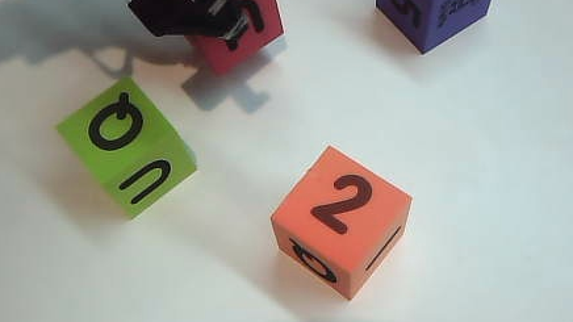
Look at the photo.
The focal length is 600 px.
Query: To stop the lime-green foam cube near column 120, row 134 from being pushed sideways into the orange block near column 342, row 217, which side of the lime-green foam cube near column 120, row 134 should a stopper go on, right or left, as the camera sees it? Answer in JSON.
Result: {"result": "right"}
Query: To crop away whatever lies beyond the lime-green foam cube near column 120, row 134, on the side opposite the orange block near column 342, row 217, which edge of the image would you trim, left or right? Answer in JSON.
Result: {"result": "left"}
